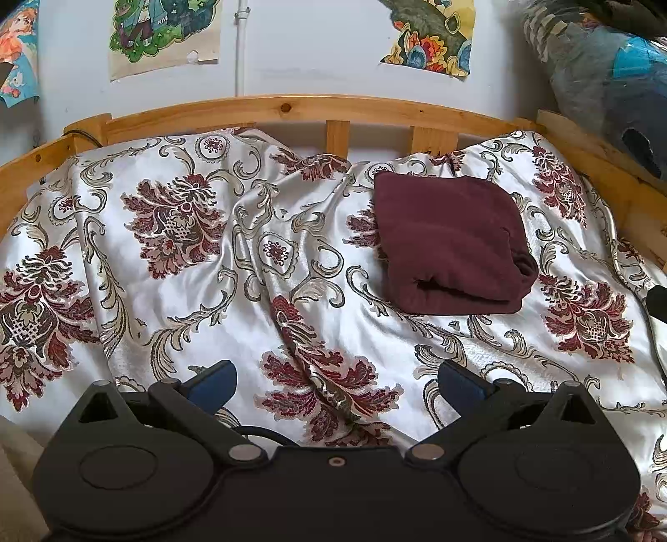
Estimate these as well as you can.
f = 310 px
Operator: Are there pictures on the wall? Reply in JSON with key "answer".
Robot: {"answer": "yes"}
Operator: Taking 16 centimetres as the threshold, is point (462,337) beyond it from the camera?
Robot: yes
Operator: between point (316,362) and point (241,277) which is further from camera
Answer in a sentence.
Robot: Depth comparison of point (316,362) and point (241,277): the farther is point (241,277).
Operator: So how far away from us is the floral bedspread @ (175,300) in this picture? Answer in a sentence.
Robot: The photo places the floral bedspread @ (175,300) at a depth of 30.5 centimetres.
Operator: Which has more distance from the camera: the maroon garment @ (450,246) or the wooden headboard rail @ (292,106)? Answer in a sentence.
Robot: Comparing the maroon garment @ (450,246) and the wooden headboard rail @ (292,106), the more distant object is the wooden headboard rail.
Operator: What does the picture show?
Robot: A black two-fingered gripper faces a folded maroon cloth lying on a shiny white patterned cover, with a curved wooden rail and a wall with colorful pictures behind it.
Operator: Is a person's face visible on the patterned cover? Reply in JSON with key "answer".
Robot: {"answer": "no"}
